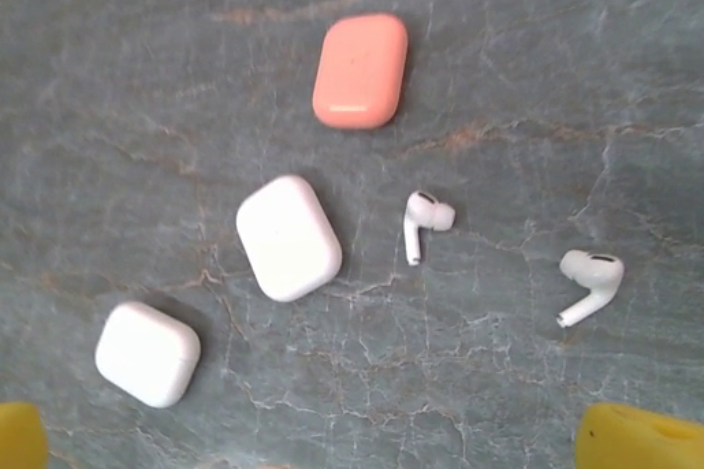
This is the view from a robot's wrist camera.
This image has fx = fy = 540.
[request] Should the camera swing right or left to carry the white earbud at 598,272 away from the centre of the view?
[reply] Left.
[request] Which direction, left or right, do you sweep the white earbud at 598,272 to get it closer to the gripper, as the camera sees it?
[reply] Left.
